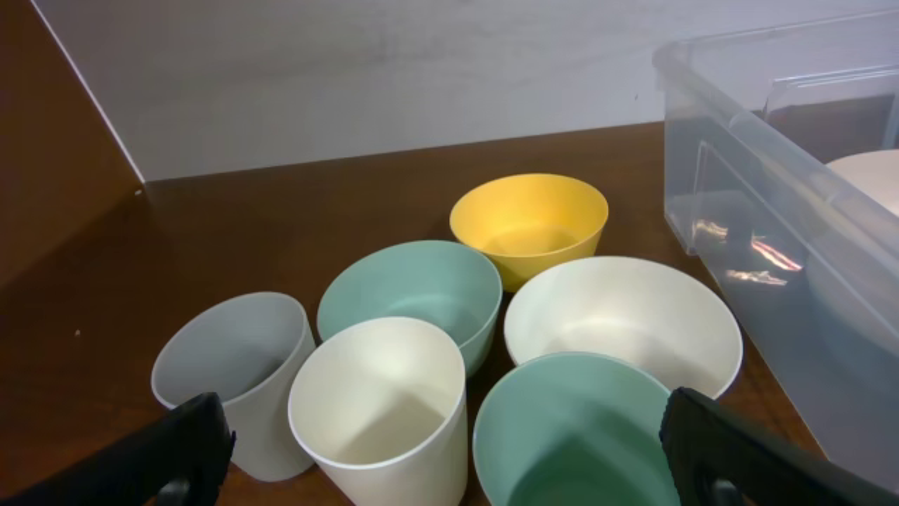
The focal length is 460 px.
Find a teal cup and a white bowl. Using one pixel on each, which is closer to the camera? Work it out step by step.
Teal cup: at (566, 444), depth ≈ 21.2 cm
White bowl: at (615, 307), depth ≈ 29.5 cm
Comparison: 21.2 < 29.5
Closer to the camera: teal cup
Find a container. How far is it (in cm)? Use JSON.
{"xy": [781, 104], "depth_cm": 35.5}
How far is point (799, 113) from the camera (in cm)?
35.8
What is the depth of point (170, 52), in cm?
56.5
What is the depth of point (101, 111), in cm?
61.7
